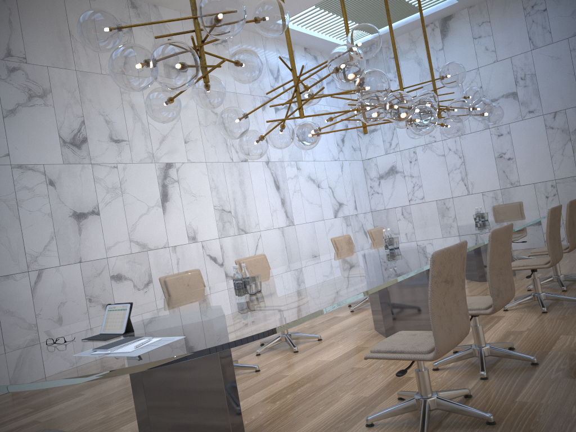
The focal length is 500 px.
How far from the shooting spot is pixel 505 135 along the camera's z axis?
9911 mm

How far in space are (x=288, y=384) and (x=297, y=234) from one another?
572 centimetres

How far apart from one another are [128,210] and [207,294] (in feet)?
11.2

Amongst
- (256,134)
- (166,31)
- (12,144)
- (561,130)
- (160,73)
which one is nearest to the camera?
(160,73)

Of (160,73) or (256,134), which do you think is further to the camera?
(256,134)

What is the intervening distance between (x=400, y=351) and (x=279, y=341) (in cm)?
261

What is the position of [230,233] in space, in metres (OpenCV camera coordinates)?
(-0.96, 0.28, 8.28)

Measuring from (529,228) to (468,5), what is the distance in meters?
4.62

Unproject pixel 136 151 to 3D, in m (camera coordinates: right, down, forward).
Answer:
(-2.16, -0.92, 7.10)

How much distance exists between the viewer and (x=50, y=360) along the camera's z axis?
228cm

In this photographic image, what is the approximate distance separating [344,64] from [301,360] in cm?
267

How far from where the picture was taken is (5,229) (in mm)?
5609

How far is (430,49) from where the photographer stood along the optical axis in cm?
1068

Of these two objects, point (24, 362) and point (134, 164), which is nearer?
point (24, 362)

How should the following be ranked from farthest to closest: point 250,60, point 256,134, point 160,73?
point 256,134, point 250,60, point 160,73

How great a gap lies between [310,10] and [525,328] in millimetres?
6996

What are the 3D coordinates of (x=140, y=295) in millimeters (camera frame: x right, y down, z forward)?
(-2014, 1086, 6806)

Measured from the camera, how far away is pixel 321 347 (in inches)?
197

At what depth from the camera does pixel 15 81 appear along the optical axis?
5935mm

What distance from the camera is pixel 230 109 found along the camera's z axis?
13.9 ft

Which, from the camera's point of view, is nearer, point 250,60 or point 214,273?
point 250,60

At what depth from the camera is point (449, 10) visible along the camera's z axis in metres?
10.1

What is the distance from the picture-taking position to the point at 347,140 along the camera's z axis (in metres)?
11.6
